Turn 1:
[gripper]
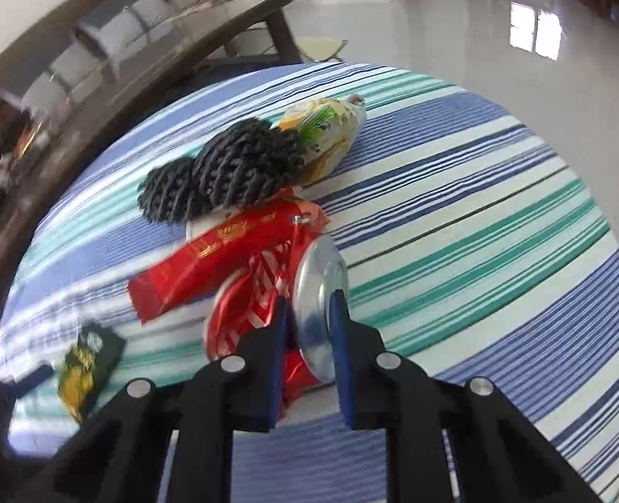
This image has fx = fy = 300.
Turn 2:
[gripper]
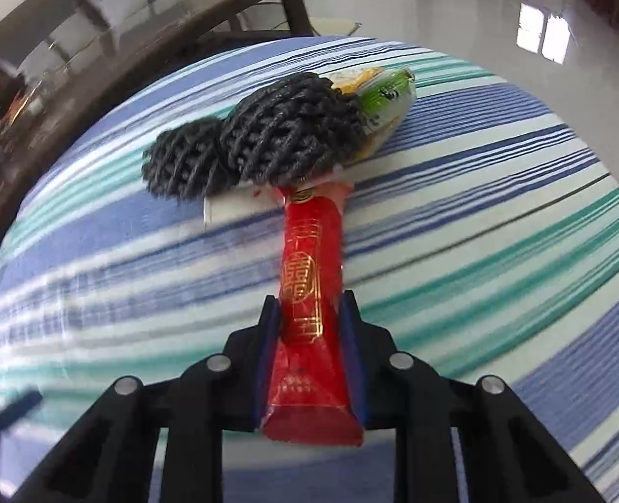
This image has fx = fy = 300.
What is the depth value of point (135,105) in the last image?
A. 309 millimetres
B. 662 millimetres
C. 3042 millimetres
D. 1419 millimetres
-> A.
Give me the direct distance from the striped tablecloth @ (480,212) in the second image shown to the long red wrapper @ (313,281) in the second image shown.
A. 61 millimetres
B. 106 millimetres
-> B.
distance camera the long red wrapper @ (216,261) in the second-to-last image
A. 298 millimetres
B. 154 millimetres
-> B.
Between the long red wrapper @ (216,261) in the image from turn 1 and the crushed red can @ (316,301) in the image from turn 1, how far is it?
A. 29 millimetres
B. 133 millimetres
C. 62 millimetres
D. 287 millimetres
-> C.
